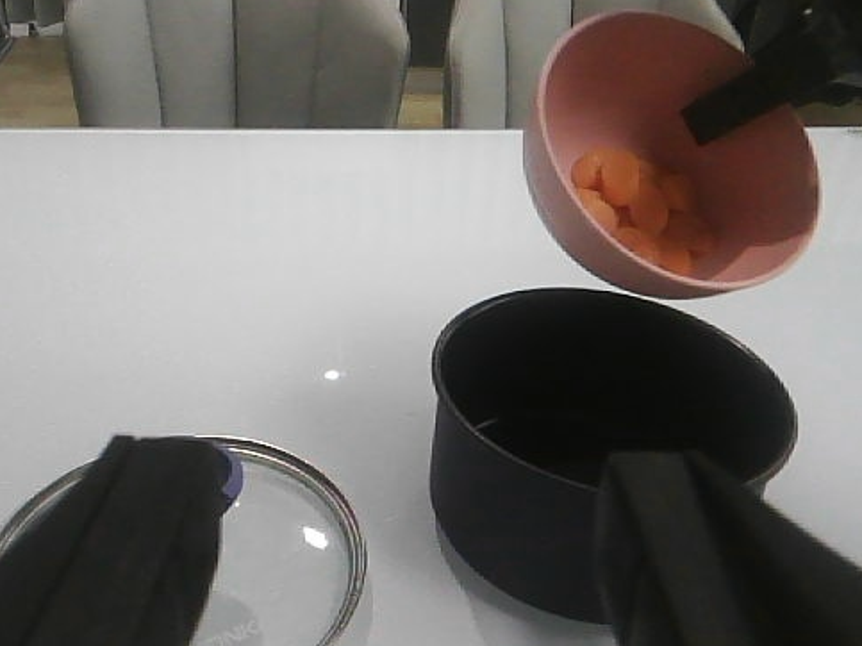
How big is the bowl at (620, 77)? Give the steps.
Physical span: about 13.0 cm
Edge pixels: (531, 119), (817, 203)
Span in the image = sqrt((817 - 531)^2 + (203 - 119)^2) = 298 px
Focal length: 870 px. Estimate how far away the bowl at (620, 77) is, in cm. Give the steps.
Depth = focal length * physical span / span in the image = 870 * 13.0 / 298 = 38.0 cm
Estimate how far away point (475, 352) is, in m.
0.477
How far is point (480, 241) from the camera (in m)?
0.729
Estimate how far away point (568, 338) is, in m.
0.493
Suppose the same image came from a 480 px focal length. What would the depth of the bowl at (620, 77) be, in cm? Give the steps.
Depth = focal length * physical span / span in the image = 480 * 13.0 / 298 = 20.9 cm
